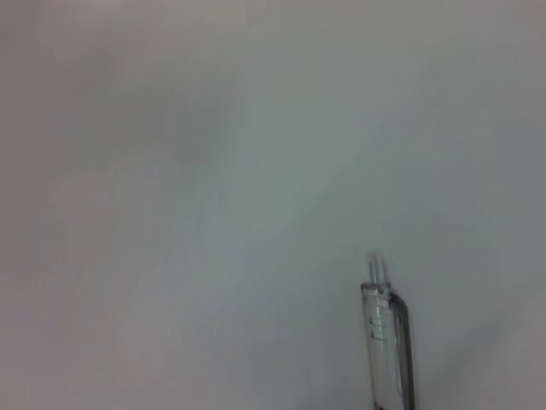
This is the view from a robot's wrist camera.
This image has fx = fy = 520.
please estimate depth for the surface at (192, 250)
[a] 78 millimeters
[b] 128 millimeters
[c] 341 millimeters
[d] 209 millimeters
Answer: [d] 209 millimeters
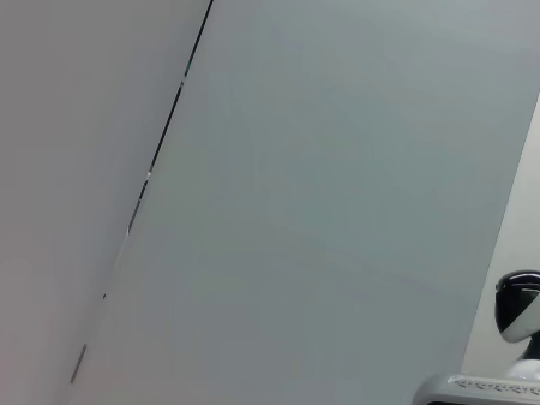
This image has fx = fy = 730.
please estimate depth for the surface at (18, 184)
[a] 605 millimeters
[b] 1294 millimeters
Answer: [a] 605 millimeters
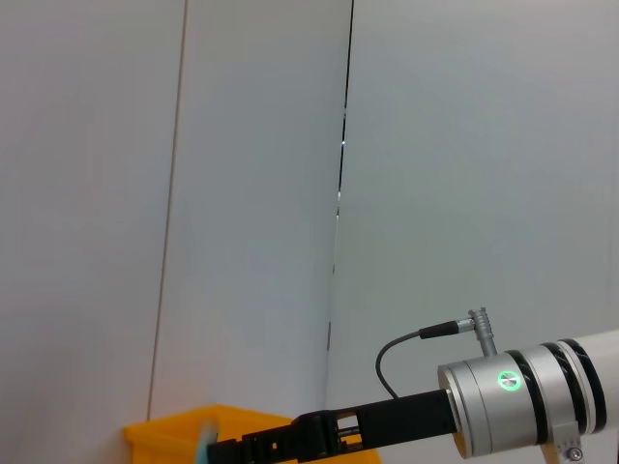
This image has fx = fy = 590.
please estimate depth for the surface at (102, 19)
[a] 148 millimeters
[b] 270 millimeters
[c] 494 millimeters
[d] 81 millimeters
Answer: [c] 494 millimeters
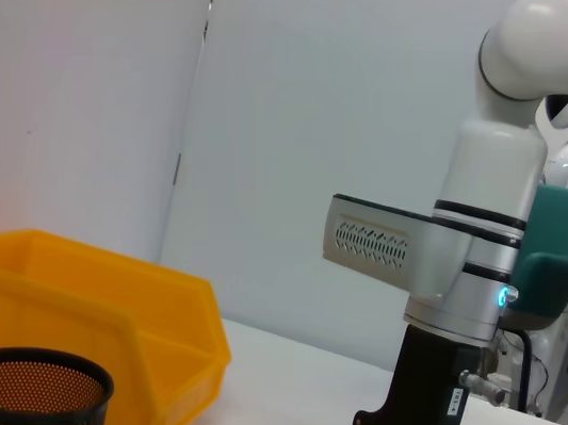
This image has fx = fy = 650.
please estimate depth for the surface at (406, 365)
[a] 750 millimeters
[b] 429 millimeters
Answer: [b] 429 millimeters
